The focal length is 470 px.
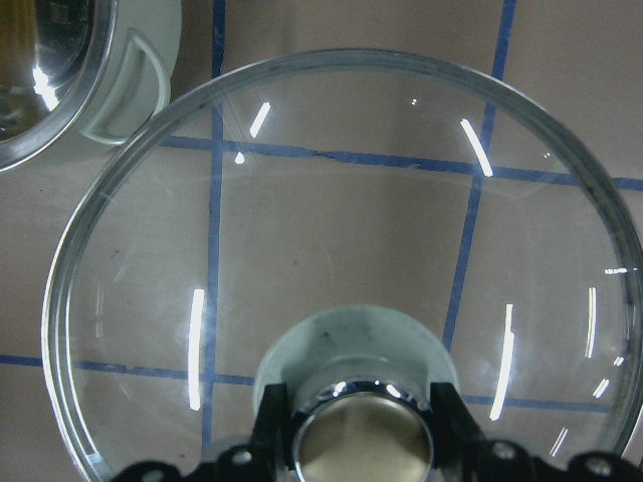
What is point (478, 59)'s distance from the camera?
0.396 meters

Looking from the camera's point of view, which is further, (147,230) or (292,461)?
(147,230)

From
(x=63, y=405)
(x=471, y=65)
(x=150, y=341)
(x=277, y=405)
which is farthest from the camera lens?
(x=150, y=341)

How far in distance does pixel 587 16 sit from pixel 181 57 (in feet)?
1.120

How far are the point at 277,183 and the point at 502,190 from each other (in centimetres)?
20.6

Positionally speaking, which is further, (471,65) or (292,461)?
(471,65)

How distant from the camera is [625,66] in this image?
15.60 inches

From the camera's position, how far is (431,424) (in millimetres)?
135

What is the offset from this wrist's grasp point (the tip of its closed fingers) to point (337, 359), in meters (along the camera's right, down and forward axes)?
(-0.007, -0.020, -0.011)

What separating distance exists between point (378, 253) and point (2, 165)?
0.992ft

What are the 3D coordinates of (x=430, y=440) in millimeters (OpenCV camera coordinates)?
(30, 57, 133)

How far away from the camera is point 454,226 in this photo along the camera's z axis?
437 millimetres

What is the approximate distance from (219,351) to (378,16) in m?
0.333

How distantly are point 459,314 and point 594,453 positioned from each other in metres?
0.365

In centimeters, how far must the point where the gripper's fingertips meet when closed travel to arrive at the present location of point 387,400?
3.0

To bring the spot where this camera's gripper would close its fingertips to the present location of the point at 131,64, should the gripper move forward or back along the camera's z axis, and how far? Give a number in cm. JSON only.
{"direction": "forward", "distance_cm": 12.7}

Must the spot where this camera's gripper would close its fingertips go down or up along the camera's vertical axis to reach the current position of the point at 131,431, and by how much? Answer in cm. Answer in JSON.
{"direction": "down", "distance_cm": 11.2}

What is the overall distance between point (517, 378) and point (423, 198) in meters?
0.216

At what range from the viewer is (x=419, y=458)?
133 millimetres

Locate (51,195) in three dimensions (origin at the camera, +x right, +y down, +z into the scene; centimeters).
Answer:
(-25.3, -4.3, 43.4)

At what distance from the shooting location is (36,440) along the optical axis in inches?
20.05

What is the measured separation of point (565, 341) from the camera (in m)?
0.456

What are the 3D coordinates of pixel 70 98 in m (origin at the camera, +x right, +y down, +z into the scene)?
(-0.153, -0.086, 0.282)

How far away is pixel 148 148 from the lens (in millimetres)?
180

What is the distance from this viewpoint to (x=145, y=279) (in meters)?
0.431

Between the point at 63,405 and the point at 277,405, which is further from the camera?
the point at 63,405

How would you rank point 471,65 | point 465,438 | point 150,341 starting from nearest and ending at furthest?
point 465,438, point 471,65, point 150,341
